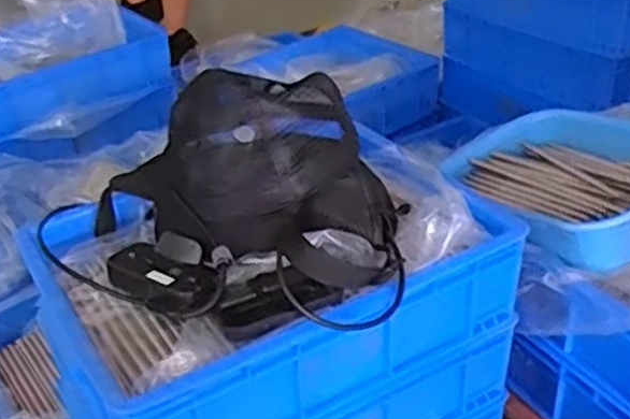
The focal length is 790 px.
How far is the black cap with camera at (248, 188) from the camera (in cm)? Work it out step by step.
Endpoints: (97, 207), (397, 209)
True size ≈ 27.0 cm
Size in pixels = √((397 − 97)² + (209 − 207)²) = 300 px
Distance = focal length × true size ÷ size in pixels = 790 × 27.0 ÷ 300 = 71.1 cm
